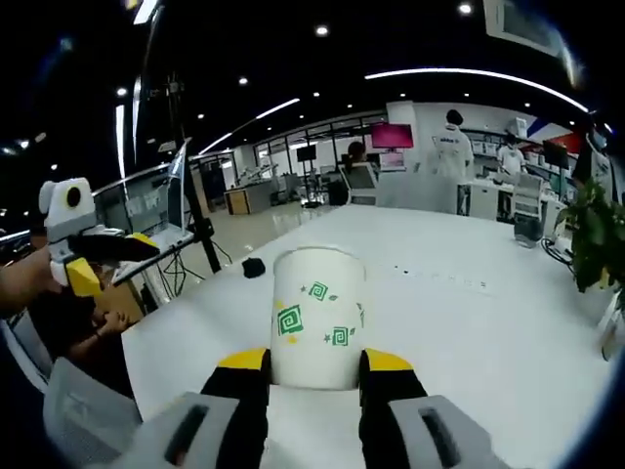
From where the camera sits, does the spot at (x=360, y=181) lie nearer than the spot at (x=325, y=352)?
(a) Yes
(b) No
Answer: b
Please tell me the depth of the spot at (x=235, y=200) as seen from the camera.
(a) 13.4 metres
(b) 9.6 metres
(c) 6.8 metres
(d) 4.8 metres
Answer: d
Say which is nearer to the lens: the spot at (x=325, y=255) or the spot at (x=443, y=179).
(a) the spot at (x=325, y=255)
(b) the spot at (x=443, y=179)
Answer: a
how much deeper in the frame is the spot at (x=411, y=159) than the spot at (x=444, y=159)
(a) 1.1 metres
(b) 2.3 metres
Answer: b
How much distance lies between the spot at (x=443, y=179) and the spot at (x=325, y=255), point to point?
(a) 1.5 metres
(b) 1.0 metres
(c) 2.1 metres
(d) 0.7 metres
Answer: b
